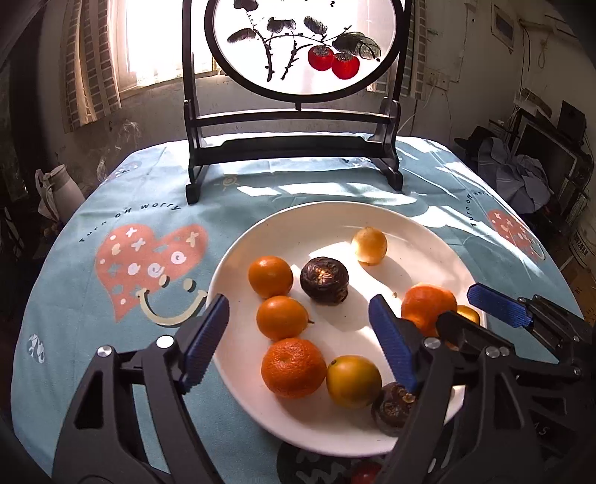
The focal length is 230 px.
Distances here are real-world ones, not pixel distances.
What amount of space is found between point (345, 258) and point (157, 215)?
25.9 cm

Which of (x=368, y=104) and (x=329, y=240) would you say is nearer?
(x=329, y=240)

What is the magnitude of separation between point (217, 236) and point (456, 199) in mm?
401

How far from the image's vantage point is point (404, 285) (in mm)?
218

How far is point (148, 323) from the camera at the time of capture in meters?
0.172

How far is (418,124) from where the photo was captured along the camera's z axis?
3.042 ft

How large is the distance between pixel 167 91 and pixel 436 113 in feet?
4.205

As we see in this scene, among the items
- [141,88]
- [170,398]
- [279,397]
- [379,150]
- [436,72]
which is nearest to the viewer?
[170,398]

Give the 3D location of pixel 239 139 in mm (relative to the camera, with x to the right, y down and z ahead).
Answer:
(-97, -160, 347)

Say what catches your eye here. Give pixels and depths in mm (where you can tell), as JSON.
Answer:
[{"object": "pink heart", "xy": [149, 268], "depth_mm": 215}, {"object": "yellow fruit", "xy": [353, 381], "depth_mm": 120}, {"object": "blue cloth", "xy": [93, 317]}, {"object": "white plate", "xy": [260, 238], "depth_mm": 232}]

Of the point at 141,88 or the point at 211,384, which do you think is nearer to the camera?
the point at 211,384

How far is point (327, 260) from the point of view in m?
0.208

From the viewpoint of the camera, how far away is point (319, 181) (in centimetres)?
35.7

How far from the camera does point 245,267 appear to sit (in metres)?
0.211

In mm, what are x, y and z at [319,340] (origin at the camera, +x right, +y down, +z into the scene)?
(18, 87, 177)

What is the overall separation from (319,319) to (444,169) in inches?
17.95

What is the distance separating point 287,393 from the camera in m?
0.123

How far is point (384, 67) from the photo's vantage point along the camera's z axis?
0.263 m
